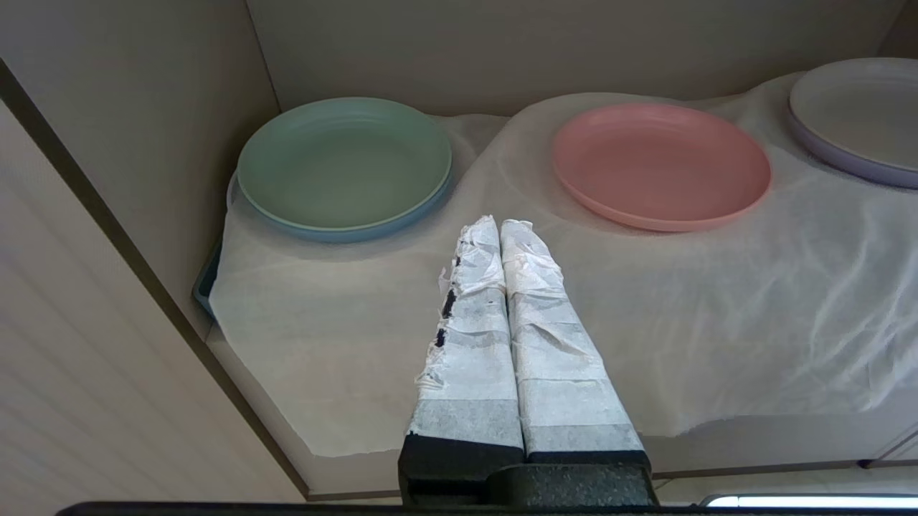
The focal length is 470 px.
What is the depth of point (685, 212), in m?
0.422
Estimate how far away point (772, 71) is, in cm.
61.1
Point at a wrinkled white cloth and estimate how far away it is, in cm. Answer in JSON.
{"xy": [750, 316], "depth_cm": 41.0}
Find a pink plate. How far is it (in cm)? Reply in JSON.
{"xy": [658, 163], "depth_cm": 47.1}
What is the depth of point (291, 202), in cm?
42.6
